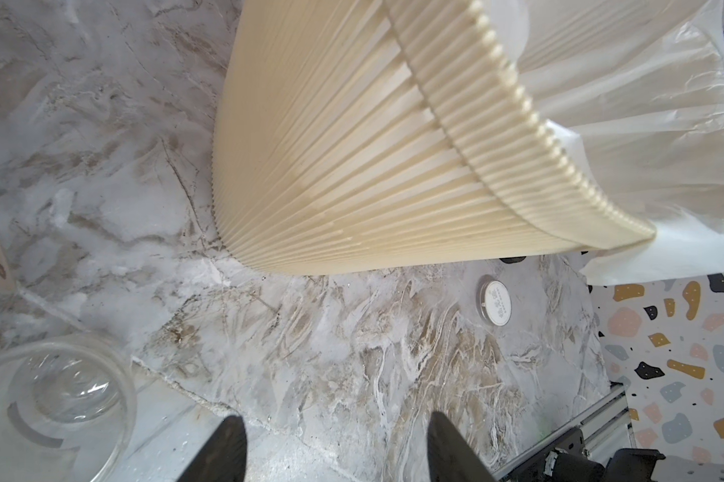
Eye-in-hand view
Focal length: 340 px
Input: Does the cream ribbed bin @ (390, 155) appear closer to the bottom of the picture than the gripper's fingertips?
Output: No
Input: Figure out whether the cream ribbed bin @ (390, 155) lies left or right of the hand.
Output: right
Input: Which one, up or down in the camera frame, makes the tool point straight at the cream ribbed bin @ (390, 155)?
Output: up
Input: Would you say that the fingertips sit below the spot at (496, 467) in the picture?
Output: No
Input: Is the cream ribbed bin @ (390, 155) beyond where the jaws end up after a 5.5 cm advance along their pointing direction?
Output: No
